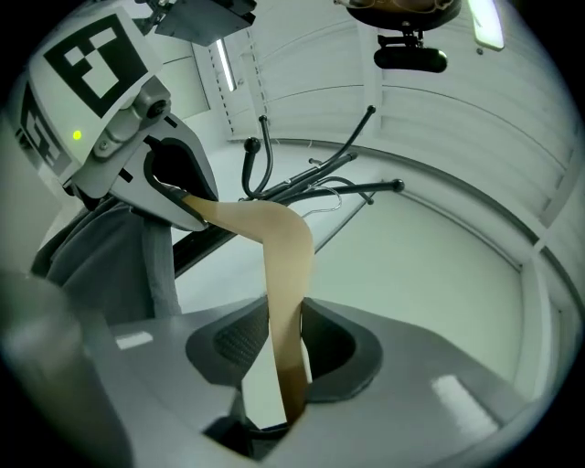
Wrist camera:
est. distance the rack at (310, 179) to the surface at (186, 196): 24.5 cm
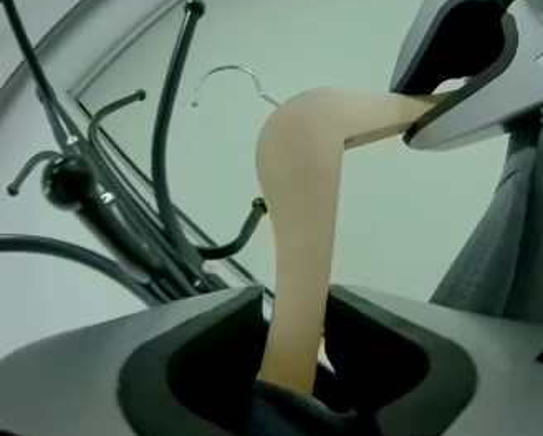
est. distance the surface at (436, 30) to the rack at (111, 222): 20.0 cm
